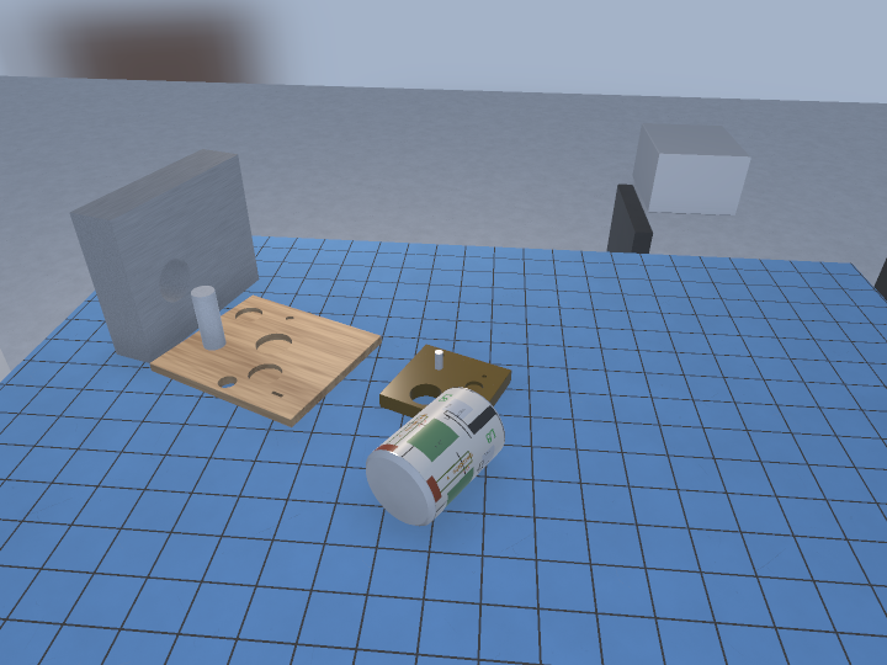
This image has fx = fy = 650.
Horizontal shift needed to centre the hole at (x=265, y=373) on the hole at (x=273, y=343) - 2.2 in
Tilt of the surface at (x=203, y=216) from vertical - 0°
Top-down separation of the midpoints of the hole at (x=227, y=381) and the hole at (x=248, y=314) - 5.2 in
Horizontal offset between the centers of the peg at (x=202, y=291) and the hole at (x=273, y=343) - 2.6 in
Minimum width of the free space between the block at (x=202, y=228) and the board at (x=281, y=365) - 0.3 in
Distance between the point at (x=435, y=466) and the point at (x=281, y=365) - 10.6 in
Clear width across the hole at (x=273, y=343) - 1.6 in
